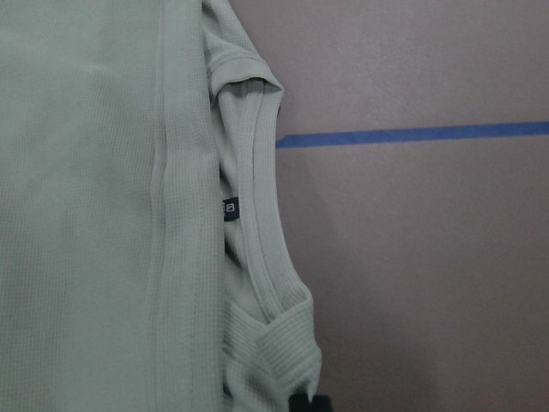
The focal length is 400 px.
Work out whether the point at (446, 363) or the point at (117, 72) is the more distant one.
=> the point at (117, 72)
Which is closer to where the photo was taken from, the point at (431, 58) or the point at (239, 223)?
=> the point at (239, 223)
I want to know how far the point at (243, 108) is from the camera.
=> 25.1 cm
